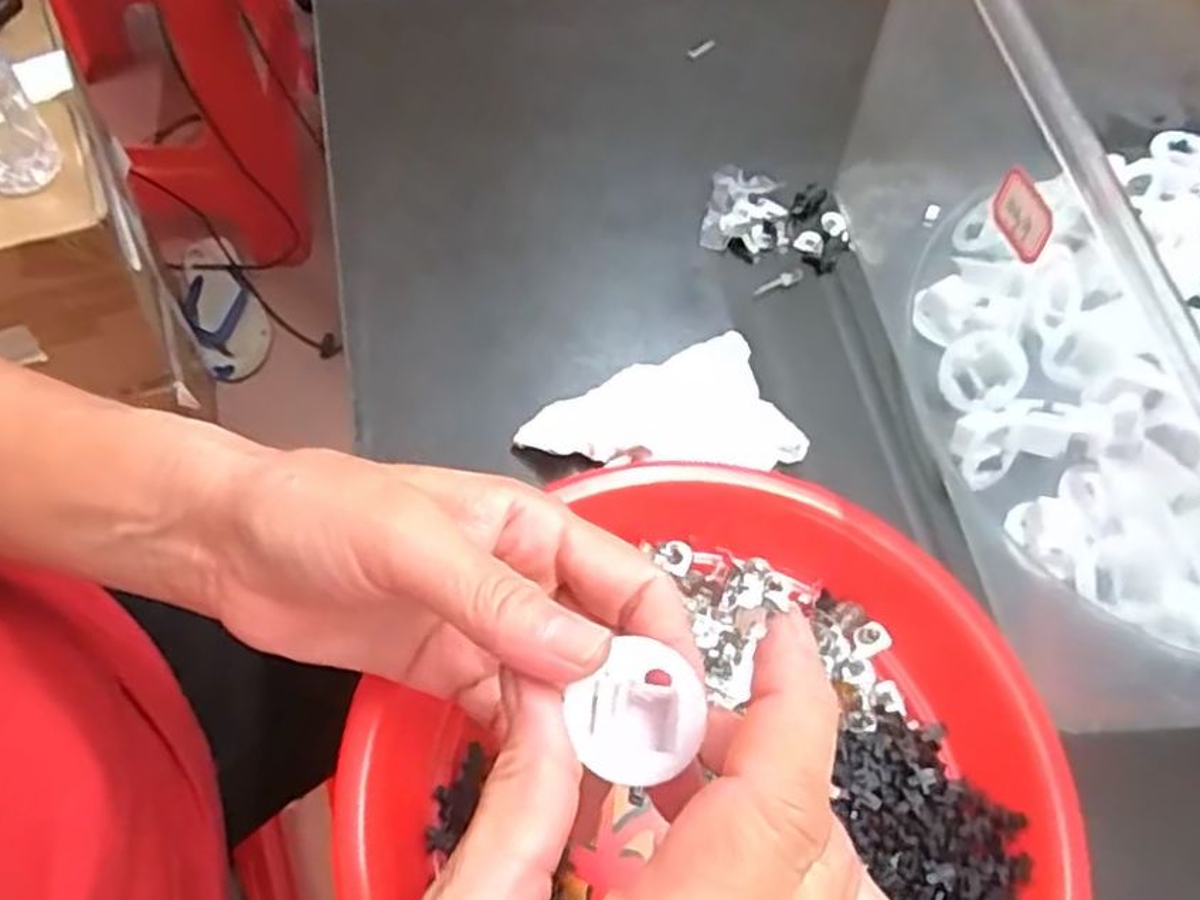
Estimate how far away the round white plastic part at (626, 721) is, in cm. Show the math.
Opposite edges: (634, 634), (635, 789)
Physical size ≈ 3.6 cm
Apparent size = √((635 − 634)² + (789 − 634)²) = 155 px
Focal length ≈ 880 px
Distance from the camera = focal length × physical size ÷ apparent size = 880 × 3.6 ÷ 155 = 20.4 cm
